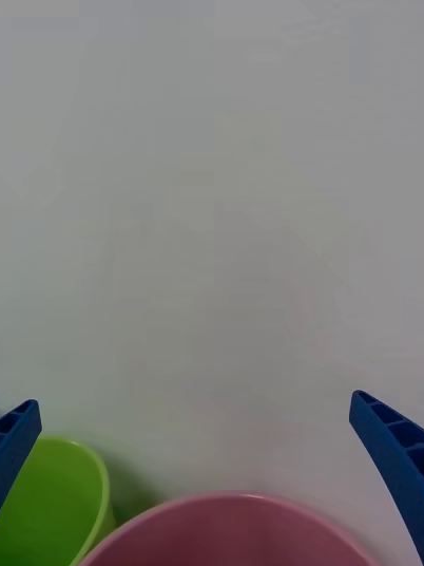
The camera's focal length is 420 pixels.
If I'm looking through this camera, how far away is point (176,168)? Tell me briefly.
21 cm.
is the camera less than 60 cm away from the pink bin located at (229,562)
Yes.
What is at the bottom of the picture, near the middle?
It is a pink object with a rounded rim, like a cup or bowl, only partly in view.
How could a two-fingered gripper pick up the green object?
It could pinch the rim gently, with one finger inside and one outside.
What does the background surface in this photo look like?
It is a plain, pale grey or whitish surface with no clear pattern.
